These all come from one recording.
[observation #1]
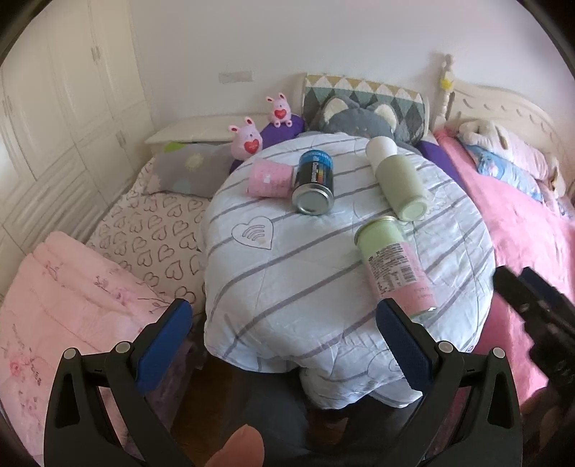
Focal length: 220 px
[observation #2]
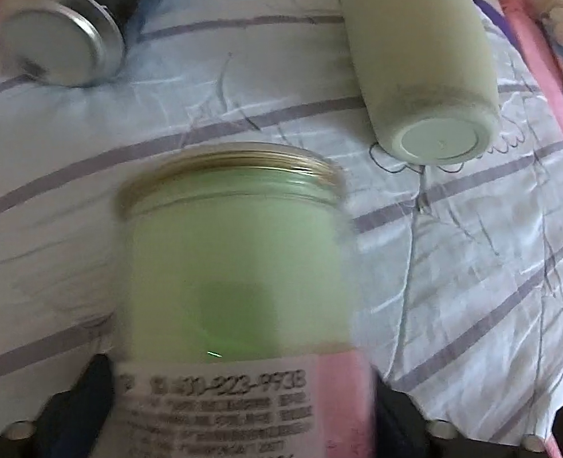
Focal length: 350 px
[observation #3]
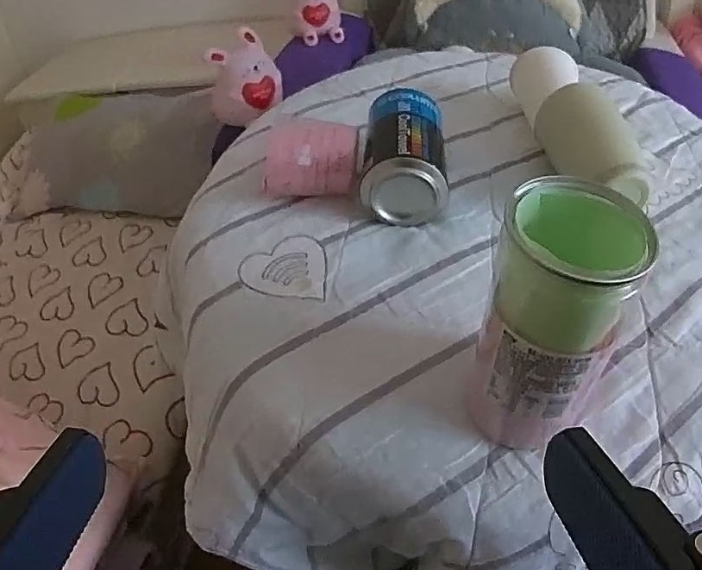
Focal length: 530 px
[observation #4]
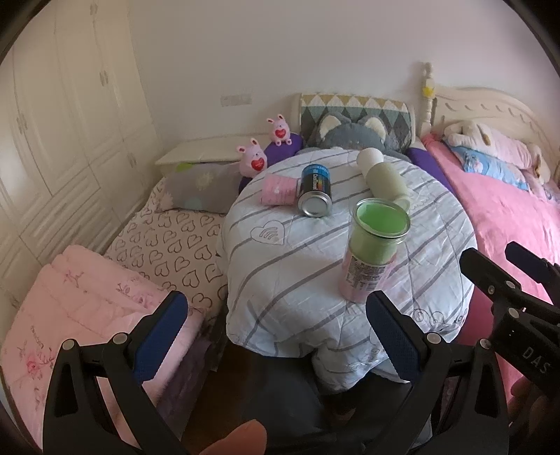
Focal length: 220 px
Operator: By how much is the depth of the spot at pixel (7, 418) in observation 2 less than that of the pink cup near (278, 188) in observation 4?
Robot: 33.4 centimetres
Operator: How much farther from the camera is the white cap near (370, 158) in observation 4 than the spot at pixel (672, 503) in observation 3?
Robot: 21.1 centimetres
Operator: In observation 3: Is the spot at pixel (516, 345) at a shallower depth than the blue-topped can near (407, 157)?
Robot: Yes
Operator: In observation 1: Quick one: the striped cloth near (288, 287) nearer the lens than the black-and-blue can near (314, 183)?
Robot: Yes
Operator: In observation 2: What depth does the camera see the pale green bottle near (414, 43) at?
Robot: 12.4 centimetres
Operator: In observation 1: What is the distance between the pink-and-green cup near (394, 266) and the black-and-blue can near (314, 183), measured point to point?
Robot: 16.1 centimetres
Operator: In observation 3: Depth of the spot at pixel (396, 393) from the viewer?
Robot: 30.0 centimetres
